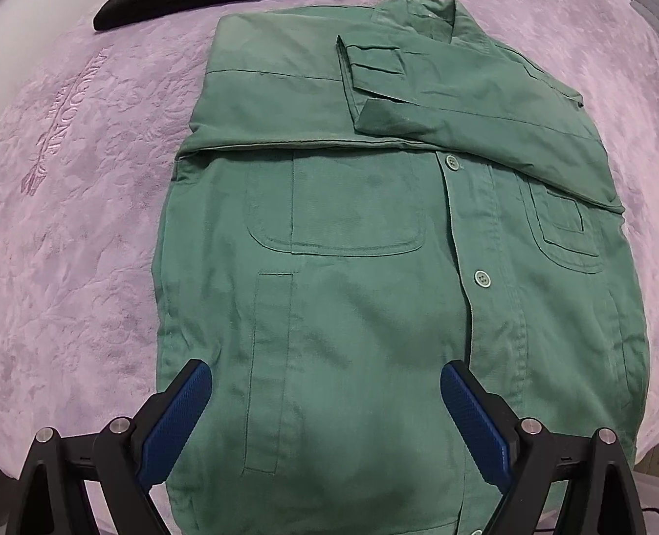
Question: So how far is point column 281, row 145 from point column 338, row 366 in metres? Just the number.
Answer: 0.168

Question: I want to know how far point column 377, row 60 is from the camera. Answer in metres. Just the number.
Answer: 0.248

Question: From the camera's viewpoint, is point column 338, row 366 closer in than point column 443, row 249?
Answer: yes

